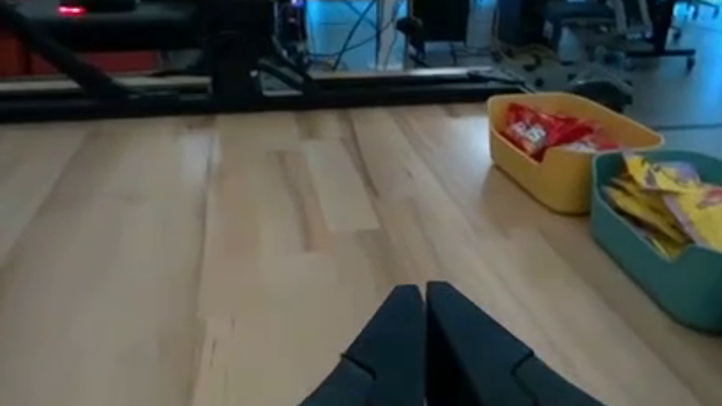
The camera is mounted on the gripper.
Depth check: which is nearer the camera, the surface at x=39, y=260 or the surface at x=223, y=62? -> That would be the surface at x=39, y=260.
Depth check: which is nearer the camera, the surface at x=705, y=216 or the surface at x=311, y=106? -> That would be the surface at x=705, y=216.
Depth check: which is nearer the camera, the surface at x=219, y=345 or the surface at x=357, y=73? -> That would be the surface at x=219, y=345.
Give me the range from the camera to the surface at x=112, y=283. Use inches. -> It's 14.8 in away.
Find the distance between the surface at x=219, y=345 and the surface at x=112, y=283. Use inches. -> About 4.0 in apart.
